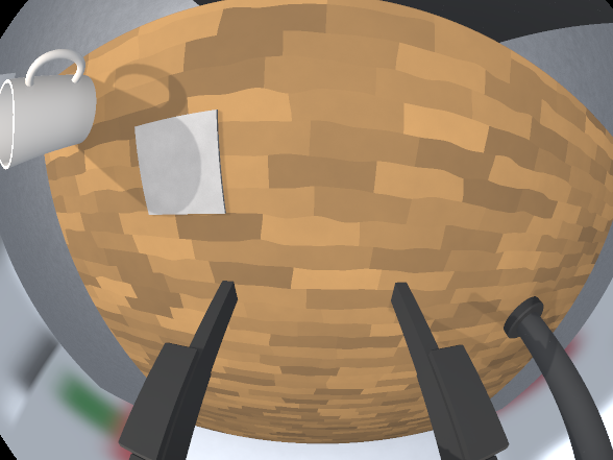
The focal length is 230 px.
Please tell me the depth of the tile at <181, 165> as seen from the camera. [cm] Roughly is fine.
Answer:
Around 19 cm.
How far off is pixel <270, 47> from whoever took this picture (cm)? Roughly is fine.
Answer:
Around 15 cm.
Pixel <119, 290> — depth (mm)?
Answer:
Around 275 mm.
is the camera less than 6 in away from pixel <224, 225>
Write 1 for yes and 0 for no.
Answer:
0
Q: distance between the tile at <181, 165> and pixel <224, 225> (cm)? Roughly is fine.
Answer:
Around 7 cm.
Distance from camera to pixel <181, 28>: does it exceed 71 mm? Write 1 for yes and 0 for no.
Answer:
1
